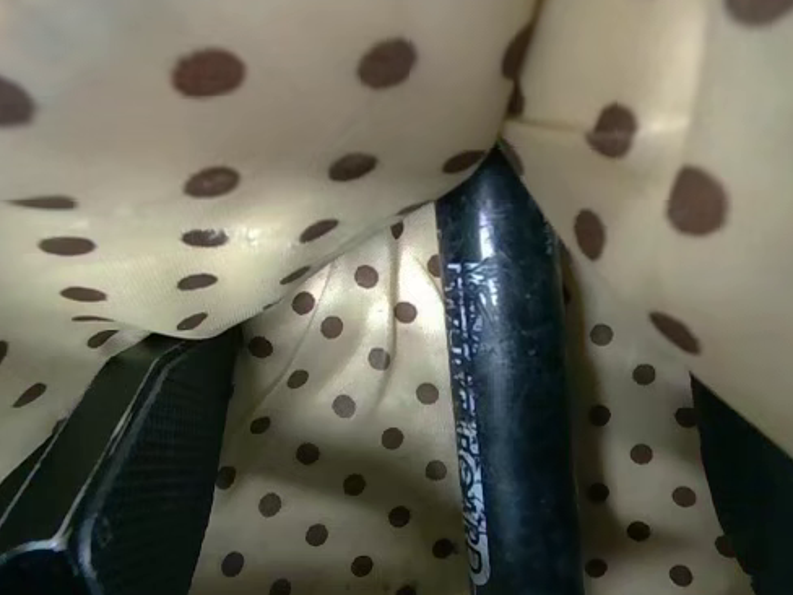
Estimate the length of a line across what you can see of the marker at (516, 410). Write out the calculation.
Physical size ~ 1.6 cm
Edges: (453, 416), (571, 406)
Size in pixels = sqrt((571 - 453)**2 + (416 - 406)**2) = 118 px
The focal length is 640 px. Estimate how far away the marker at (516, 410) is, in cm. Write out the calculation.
Depth = focal length * physical size / size in pixels = 640 * 1.6 / 118 = 8.7 cm
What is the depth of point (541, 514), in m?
0.08
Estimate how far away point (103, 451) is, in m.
0.06
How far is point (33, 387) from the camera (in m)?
0.08
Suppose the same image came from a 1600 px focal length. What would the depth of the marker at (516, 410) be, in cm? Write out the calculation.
Depth = focal length * physical size / size in pixels = 1600 * 1.6 / 118 = 21.7 cm
